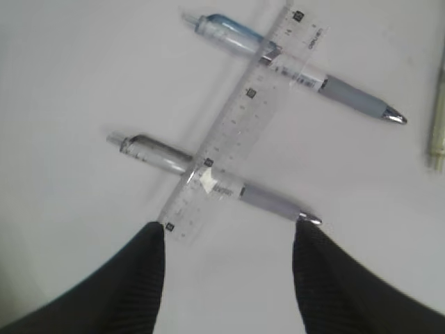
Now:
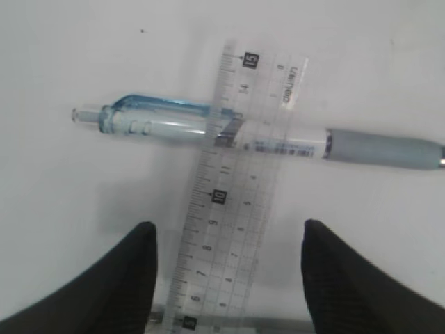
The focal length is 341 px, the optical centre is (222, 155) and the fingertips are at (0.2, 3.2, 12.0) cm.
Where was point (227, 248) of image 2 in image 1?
[245, 125]
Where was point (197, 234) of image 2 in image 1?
[231, 111]
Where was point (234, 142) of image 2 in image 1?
[271, 63]
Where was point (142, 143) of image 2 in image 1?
[214, 47]
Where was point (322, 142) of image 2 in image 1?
[321, 81]
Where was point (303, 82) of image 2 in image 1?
[323, 40]
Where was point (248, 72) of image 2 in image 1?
[294, 23]
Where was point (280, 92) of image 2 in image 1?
[308, 41]
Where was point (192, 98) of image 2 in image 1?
[255, 28]
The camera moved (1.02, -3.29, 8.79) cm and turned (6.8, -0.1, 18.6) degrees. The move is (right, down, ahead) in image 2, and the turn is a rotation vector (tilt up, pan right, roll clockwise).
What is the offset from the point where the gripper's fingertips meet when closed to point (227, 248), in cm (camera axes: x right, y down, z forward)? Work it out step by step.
In image 1: (245, 125)
Lens distortion: small
Without the rotation = (245, 125) rotated by (-6.8, 0.1, -18.6) degrees = (241, 159)
Disparity in y = 159 − 248 = -89 px
Pixels from centre = 159 − 155 = 4 px
Depth = (focal length × move down − pixels from centre × move ahead) ÷ disparity = (341 × (-3.29) − 4 × 8.79) ÷ (-89) = (-1121.89 − 35.16) ÷ (-89) = -1157.05 ÷ (-89) = 13.0 cm
Right of the camera = (x − centre x) × depth ÷ focal length = (227 − 222) × 13.0 ÷ 341 = 0.2 cm
Down from the camera = (y − centre y) × depth ÷ focal length = (248 − 155) × 13.0 ÷ 341 = 3.5 cm
Offset = (right, down, depth) − fingertips = (0.2, 3.5, 13.0) − (0.2, 3.2, 12.0) = (0.0, 0.3, 1.0) cm
Between the fingers? maybe
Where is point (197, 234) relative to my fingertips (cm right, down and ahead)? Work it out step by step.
In image 1: (231, 111)
Lens distortion: small
Without the rotation = (231, 111) rotated by (-6.8, 0.1, -18.6) degrees = (224, 150)
Disparity in y = 150 − 234 = -84 px
Pixels from centre = 150 − 155 = -5 px
Depth = (focal length × move down − pixels from centre × move ahead) ÷ disparity = (341 × (-3.29) − (-5) × 8.79) ÷ (-84) = (-1121.89 − (-43.95)) ÷ (-84) = -1077.94 ÷ (-84) = 12.8 cm
Right of the camera = (x − centre x) × depth ÷ focal length = (197 − 222) × 12.8 ÷ 341 = -0.9 cm
Down from the camera = (y − centre y) × depth ÷ focal length = (234 − 155) × 12.8 ÷ 341 = 3.0 cm
Offset = (right, down, depth) − fingertips = (-0.9, 3.0, 12.8) − (0.2, 3.2, 12.0) = (-1.1, -0.2, 0.8) cm
Between the fingers? maybe
